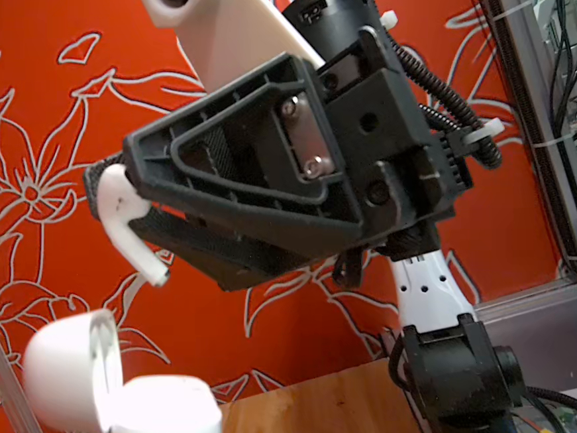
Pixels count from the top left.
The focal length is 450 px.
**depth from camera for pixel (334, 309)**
81.4cm

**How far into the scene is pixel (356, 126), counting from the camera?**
16.5cm

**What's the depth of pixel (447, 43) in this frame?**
73.8cm

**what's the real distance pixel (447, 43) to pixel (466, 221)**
24.7cm

